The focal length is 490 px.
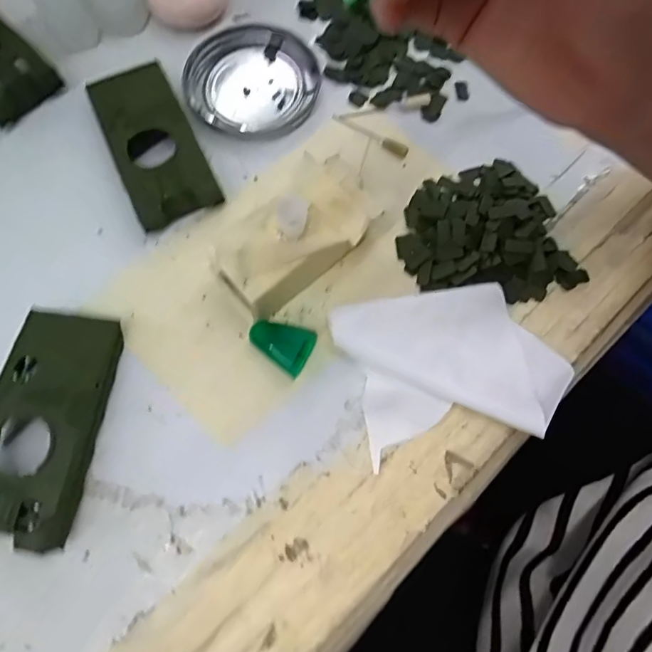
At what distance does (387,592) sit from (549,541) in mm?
181

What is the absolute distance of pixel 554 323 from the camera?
25.1 centimetres

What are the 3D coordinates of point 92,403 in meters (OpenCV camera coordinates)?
(-0.106, 0.035, 0.220)

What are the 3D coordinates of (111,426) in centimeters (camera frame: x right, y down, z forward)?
(-10.3, 4.8, 23.4)

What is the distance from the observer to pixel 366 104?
29.0cm

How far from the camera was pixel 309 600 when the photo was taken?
0.21 m

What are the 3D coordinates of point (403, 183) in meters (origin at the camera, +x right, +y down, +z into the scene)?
(0.044, -0.081, 0.274)

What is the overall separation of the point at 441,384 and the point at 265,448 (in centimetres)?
8.9

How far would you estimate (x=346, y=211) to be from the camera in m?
0.23

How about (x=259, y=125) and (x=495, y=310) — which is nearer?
(x=495, y=310)

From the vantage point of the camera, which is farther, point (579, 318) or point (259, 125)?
point (259, 125)

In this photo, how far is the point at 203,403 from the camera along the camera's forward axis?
0.771 ft

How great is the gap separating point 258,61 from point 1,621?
12.59 inches

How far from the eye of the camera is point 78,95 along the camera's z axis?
0.28 meters

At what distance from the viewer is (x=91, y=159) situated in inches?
10.80

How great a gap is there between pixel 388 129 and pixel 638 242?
151mm

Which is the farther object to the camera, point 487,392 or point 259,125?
point 259,125

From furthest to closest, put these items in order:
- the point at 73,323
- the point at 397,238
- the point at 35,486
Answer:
1. the point at 397,238
2. the point at 73,323
3. the point at 35,486

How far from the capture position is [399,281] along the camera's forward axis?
257mm

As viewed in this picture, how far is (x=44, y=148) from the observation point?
27.6cm

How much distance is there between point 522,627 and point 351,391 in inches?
8.31

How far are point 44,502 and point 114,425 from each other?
43 mm

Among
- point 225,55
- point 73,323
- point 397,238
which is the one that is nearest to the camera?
point 73,323
